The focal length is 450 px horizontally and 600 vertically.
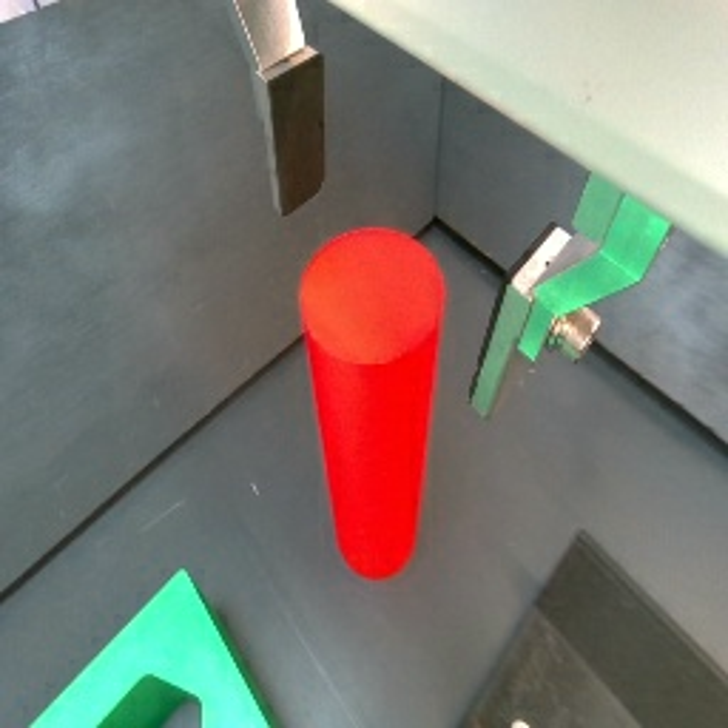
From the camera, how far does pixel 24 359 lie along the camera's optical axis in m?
0.256

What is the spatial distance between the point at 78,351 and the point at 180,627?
0.147m

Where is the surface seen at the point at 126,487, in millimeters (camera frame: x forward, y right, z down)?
(284, -147, 58)

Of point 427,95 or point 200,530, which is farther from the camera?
point 427,95

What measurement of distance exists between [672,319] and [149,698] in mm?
347

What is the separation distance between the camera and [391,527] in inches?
8.34

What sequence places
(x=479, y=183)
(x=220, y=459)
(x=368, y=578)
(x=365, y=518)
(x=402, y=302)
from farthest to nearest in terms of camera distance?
1. (x=479, y=183)
2. (x=220, y=459)
3. (x=368, y=578)
4. (x=365, y=518)
5. (x=402, y=302)

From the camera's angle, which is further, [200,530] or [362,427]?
[200,530]

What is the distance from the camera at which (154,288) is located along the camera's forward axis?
0.941ft

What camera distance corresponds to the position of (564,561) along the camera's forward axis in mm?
229

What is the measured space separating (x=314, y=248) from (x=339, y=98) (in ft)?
0.283

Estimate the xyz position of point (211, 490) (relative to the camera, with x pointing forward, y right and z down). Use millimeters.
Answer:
(286, -92, 59)

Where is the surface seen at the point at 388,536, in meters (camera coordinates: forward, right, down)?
(0.217, 0.016, 0.062)

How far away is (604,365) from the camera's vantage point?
0.319 metres

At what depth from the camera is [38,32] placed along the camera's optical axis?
0.840 ft

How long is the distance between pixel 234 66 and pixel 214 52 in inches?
0.56

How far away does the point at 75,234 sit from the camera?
0.266m

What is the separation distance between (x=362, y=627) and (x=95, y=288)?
219 millimetres

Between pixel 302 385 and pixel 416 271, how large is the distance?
7.08 inches

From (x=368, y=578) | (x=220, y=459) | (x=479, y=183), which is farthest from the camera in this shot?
(x=479, y=183)

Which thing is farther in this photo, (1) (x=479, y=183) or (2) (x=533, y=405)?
(1) (x=479, y=183)

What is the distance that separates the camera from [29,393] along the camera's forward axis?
257mm

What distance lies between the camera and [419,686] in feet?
0.748
